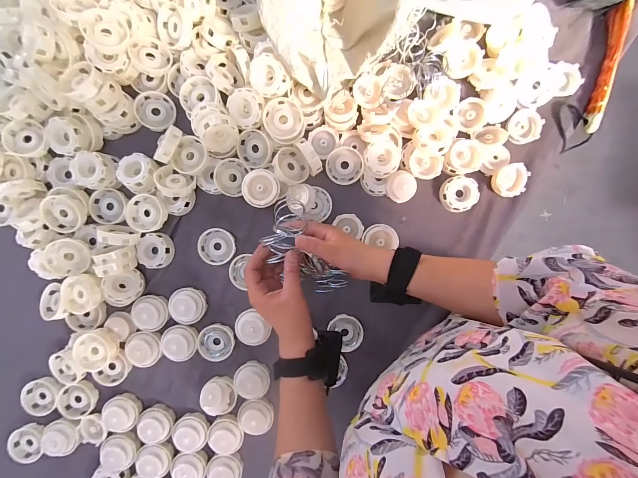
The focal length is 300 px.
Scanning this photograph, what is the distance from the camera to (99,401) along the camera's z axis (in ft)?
1.713

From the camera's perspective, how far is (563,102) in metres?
0.468

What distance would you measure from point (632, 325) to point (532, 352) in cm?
6.2

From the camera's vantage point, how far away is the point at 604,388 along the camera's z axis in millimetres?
176

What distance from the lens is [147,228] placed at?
0.503 m

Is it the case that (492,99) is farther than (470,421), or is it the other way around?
(492,99)

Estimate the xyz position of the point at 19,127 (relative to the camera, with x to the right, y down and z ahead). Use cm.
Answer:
(-47.9, -17.9, 48.0)

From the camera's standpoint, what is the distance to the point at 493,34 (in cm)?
46.4

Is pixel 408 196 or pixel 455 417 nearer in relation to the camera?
pixel 455 417

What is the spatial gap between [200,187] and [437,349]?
0.424 metres

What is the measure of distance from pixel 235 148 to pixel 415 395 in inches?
17.08

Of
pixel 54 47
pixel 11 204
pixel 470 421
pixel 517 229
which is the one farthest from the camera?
pixel 517 229

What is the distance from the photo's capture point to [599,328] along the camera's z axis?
225mm

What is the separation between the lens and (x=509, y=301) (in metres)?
0.300

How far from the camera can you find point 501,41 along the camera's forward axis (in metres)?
0.470

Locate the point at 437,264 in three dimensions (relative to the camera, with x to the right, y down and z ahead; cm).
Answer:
(13.0, 2.8, 32.9)

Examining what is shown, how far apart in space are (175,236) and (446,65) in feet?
1.728

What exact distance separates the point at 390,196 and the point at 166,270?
40.4 cm

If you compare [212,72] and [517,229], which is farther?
[517,229]

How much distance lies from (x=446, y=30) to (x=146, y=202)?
0.561m

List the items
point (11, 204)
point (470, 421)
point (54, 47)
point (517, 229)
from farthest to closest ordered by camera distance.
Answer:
point (517, 229) → point (11, 204) → point (54, 47) → point (470, 421)

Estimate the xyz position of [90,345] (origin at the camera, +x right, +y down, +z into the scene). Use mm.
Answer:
(-369, 172, 484)

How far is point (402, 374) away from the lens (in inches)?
11.94
